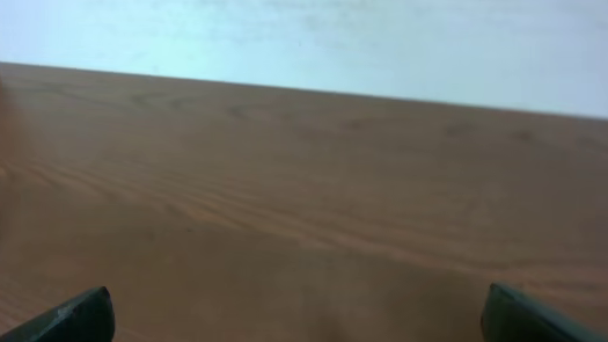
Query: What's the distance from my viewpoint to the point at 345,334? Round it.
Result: 29 cm
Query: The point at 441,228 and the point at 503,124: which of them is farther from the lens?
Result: The point at 503,124
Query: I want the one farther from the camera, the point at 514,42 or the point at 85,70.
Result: The point at 85,70
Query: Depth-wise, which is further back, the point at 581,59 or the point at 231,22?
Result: The point at 231,22
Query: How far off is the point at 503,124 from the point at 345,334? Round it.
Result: 40 cm
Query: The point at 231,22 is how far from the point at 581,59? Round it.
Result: 52 cm
